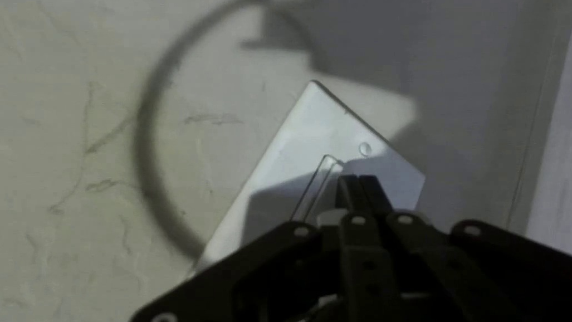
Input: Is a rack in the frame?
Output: no
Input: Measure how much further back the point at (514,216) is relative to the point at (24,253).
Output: 11.9 cm
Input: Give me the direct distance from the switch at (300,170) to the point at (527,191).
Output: 17.0 cm
